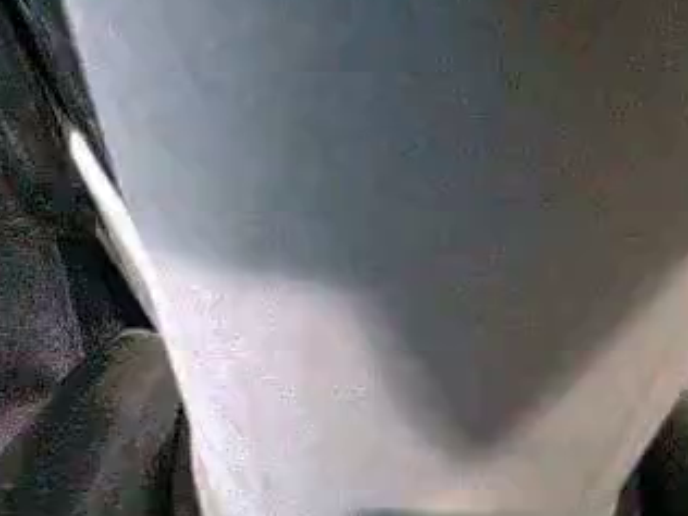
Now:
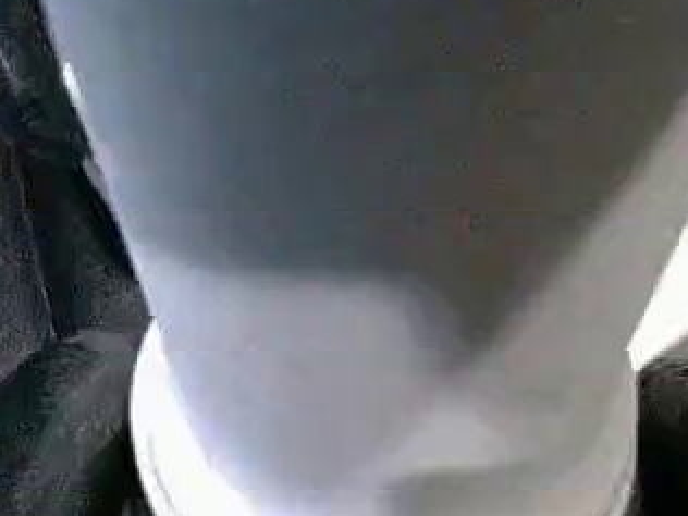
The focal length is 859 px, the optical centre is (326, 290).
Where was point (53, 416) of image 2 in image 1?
on the gripper
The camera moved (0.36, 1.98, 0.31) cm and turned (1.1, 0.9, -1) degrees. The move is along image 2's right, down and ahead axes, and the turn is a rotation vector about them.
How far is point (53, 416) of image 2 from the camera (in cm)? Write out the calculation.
Same point in image 1: it moves with the camera, so can't triangulate
Depth ~ 7.8 cm
